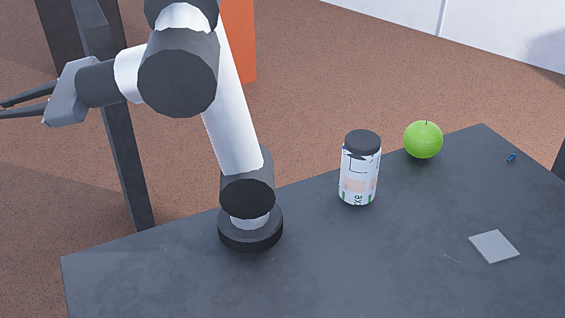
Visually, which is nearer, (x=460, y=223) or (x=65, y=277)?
(x=65, y=277)

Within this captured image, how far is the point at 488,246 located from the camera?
0.836 metres

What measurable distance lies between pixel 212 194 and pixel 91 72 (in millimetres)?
1667

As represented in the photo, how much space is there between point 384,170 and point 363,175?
5.72 inches

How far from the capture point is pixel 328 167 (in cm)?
238.7

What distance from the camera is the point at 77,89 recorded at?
23.81 inches

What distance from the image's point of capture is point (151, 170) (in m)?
2.379

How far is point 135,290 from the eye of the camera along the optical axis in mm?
773

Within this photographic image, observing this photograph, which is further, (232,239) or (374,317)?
(232,239)

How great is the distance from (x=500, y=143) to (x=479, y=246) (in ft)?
1.051

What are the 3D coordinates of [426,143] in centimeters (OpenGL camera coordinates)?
(28.2, 3.0, -97.8)

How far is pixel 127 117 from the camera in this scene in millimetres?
1571

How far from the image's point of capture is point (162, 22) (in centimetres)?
56.5

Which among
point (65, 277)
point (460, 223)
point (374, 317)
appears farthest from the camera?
point (460, 223)

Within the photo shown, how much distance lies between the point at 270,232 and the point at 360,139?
220 mm

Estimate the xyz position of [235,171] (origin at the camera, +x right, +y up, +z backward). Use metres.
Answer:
(-0.070, -0.018, -0.746)

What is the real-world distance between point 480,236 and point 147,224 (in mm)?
1317

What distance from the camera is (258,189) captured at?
2.466ft

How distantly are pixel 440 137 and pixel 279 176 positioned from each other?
1395 millimetres

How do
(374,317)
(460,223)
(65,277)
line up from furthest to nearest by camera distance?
1. (460,223)
2. (65,277)
3. (374,317)

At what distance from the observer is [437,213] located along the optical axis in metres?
0.902

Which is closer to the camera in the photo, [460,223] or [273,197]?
[273,197]

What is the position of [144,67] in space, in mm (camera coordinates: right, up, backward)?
(-145, 96, -525)
